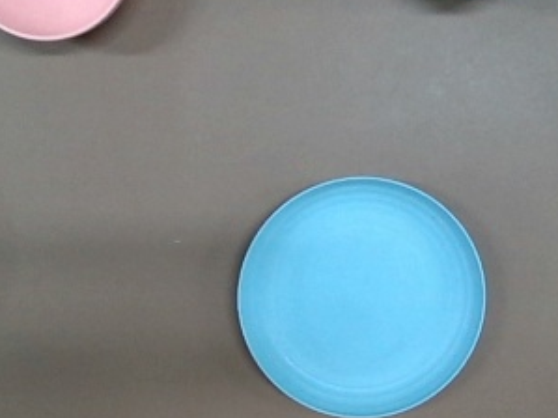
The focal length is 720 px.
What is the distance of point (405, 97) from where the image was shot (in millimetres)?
583

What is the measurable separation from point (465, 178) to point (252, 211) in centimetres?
17.5

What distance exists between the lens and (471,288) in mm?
583

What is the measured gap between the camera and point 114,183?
605 mm

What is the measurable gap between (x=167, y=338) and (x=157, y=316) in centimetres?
2.1

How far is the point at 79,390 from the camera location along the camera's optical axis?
621mm

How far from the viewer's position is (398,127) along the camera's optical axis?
0.58 meters

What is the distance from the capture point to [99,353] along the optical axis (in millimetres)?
617

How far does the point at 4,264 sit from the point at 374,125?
12.92 inches

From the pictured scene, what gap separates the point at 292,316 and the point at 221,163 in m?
0.14

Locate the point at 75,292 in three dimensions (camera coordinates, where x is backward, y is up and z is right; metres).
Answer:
(-0.614, -0.071, -0.170)

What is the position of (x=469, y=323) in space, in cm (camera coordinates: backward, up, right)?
(-58.2, -9.5, 15.7)

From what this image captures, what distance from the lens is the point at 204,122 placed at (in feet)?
1.96

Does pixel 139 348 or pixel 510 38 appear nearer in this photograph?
pixel 510 38

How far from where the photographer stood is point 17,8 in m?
0.57

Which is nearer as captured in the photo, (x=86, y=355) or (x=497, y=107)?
(x=497, y=107)

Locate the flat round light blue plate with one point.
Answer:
[359, 299]
